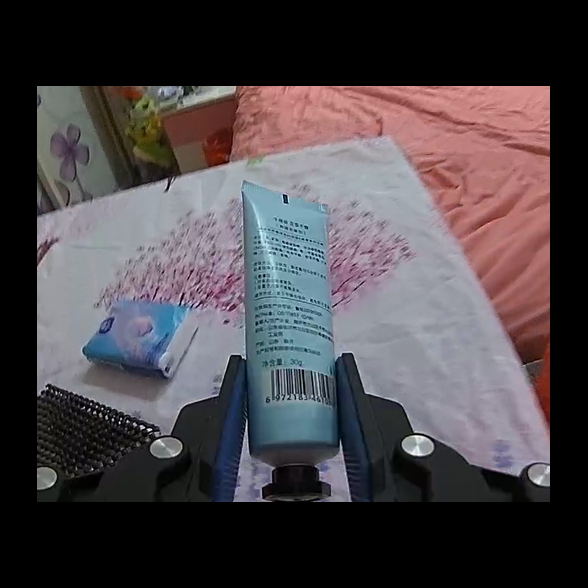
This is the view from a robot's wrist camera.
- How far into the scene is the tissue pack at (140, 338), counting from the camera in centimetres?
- Around 26 cm.
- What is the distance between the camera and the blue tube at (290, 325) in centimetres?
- Around 12 cm.
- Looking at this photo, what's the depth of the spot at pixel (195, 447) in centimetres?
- Around 8 cm.
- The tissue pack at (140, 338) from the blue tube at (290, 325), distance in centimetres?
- Around 18 cm.
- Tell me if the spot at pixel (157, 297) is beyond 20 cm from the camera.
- Yes.
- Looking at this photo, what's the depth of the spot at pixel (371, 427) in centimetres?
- Around 9 cm.
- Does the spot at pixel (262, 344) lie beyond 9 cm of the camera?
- Yes.
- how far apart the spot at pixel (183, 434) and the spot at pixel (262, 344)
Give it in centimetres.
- Around 4 cm.
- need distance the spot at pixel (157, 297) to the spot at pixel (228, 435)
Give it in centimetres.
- Around 26 cm.
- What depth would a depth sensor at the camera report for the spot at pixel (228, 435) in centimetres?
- Around 8 cm.
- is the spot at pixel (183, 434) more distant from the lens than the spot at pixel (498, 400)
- No.
